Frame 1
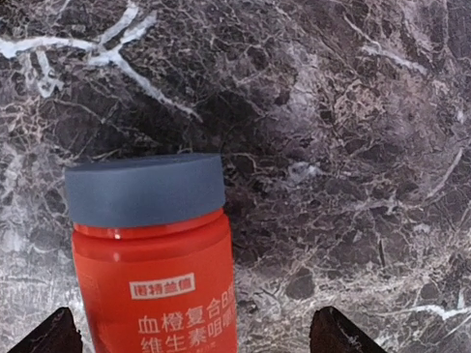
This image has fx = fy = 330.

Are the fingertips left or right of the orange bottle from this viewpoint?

right

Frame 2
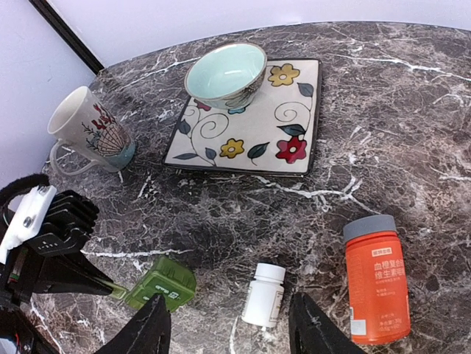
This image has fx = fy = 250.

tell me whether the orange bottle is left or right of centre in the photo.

right

